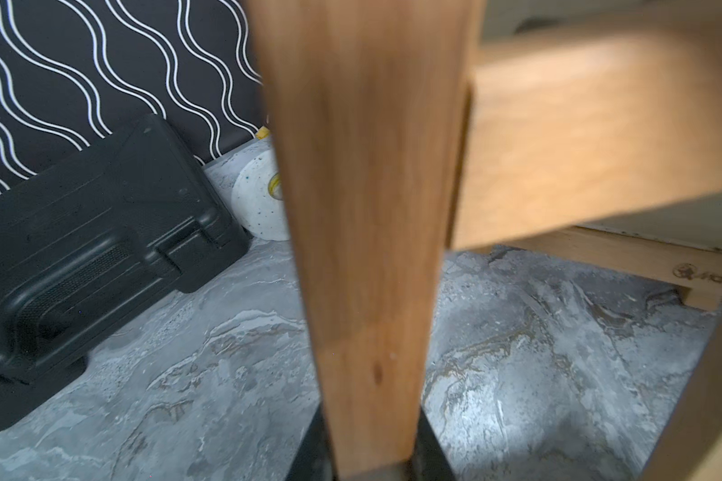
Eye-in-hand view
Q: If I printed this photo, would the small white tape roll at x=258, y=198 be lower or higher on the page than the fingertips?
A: Higher.
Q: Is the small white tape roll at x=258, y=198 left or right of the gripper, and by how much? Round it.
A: Left by 12 cm.
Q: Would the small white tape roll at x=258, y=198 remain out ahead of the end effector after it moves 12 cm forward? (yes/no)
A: Yes.
